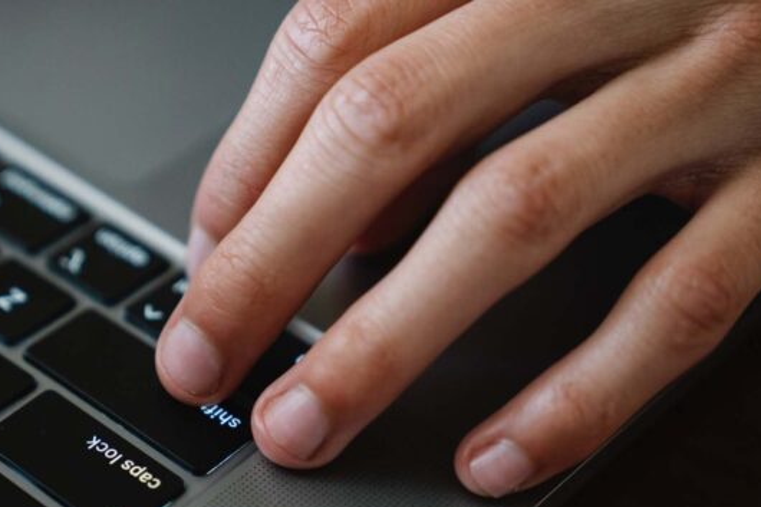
**Question:** how far away is the black keyboard key located at (139,392) from the camera in this shot
Measure in millimetres.
**Answer:** 339mm.

**Question:** Looking at this photo, would you say the point at (157,15) is nearer to the camera than the point at (587,131)? Return a boolean.
**Answer:** False

**Question:** In this picture, how far from the camera is the point at (363,325) (millimetres)?
**Answer:** 323mm.

